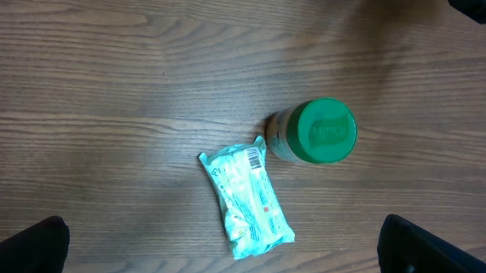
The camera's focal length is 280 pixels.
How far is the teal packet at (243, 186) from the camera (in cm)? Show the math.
Physical span ≈ 12.3 cm
Endpoints: (231, 147), (264, 252)
Span in the image = √((264 - 231)² + (252 - 147)²) = 110 px
Depth = focal length × physical span / span in the image = 280 × 12.3 / 110 = 31.3 cm
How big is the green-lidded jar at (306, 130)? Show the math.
Physical span ≈ 9.6 cm
Endpoints: (267, 130), (356, 130)
Span in the image = 356 - 267 = 89 px
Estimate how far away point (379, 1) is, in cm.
39.3
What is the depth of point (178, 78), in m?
0.33
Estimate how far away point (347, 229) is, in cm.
36.1
